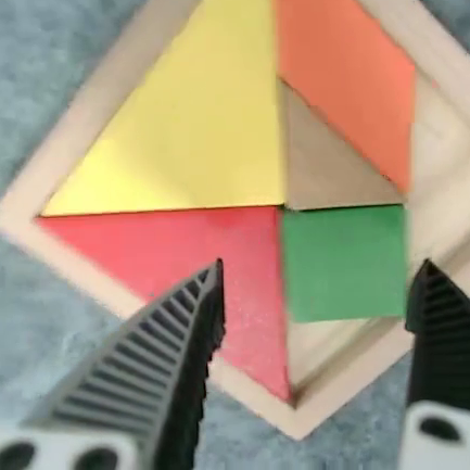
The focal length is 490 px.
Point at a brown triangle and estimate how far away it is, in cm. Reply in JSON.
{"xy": [325, 161], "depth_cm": 13.7}
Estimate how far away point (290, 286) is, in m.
0.151
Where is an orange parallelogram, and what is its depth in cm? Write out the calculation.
Position in the image: (346, 70)
Endpoints: (306, 102), (381, 30)
Apparent size = √((381 − 306)² + (102 − 30)²) = 104 px
Real size ≈ 2.6 cm
Depth = focal length × real size / apparent size = 490 × 2.6 / 104 = 12.2 cm
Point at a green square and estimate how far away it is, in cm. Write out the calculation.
Position in the image: (343, 264)
Endpoints: (284, 266), (406, 261)
Apparent size = √((406 − 284)² + (266 − 261)²) = 122 px
Real size ≈ 3.7 cm
Depth = focal length × real size / apparent size = 490 × 3.7 / 122 = 14.9 cm
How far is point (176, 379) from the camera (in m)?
0.088
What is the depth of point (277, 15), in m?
0.124
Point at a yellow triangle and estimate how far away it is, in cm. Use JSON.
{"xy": [201, 124], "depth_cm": 13.6}
